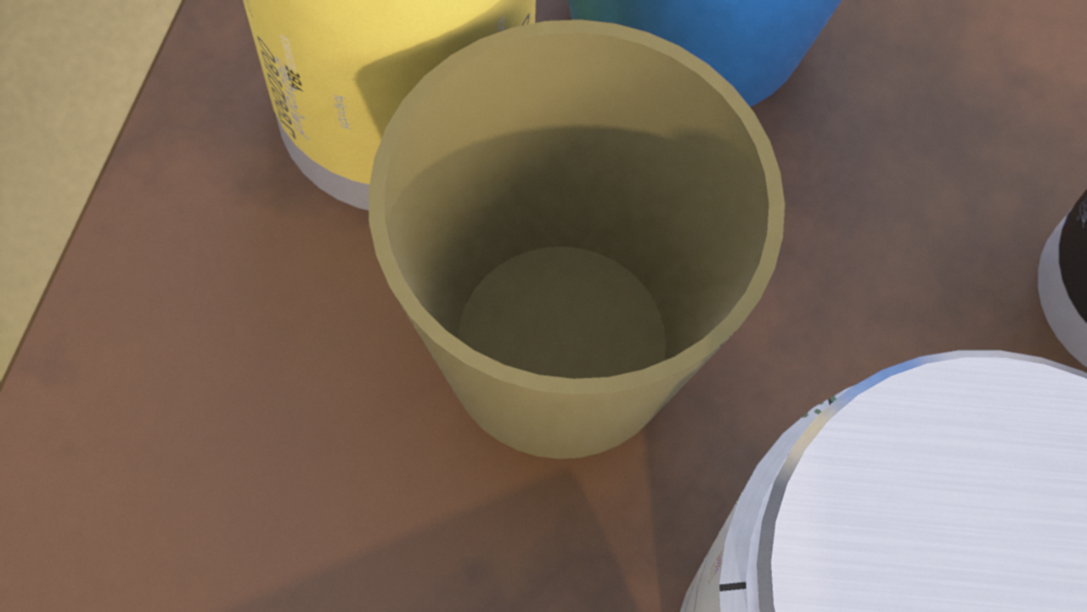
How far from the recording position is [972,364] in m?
0.25

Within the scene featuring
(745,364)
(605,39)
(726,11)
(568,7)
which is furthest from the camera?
(568,7)

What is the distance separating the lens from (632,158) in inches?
12.93

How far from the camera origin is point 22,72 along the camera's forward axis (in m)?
1.36

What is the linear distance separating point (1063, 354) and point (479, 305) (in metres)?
0.14

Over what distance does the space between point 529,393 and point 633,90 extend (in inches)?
2.91

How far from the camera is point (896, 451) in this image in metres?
0.24

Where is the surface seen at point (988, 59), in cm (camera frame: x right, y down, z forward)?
(11.7, -6.5, 39.3)

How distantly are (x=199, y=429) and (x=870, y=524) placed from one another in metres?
0.17

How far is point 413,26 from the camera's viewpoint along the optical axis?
29.5 cm

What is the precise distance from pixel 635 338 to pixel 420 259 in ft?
0.21

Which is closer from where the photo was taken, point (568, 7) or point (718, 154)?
point (718, 154)

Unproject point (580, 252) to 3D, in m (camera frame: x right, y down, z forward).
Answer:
(0.009, -0.013, 0.364)

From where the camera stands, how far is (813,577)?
234 millimetres

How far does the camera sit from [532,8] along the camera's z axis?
33.3 cm

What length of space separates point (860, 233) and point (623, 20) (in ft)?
0.27

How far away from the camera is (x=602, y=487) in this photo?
0.35 metres

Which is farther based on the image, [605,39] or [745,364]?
[745,364]

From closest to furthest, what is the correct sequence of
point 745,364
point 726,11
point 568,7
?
point 726,11, point 745,364, point 568,7

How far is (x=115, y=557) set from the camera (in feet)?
1.10

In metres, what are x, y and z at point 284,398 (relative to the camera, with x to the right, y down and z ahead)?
(-0.061, 0.022, 0.352)

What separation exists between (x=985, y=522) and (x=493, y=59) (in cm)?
13.1
